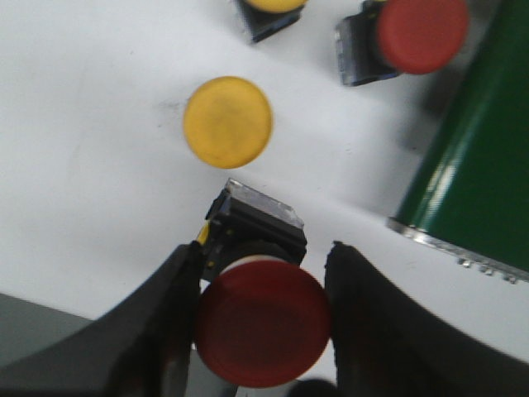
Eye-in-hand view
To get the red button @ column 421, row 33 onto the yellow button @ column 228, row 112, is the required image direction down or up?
down
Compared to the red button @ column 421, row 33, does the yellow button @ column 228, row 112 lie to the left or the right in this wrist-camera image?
left
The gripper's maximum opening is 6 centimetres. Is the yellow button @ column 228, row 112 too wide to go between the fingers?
No
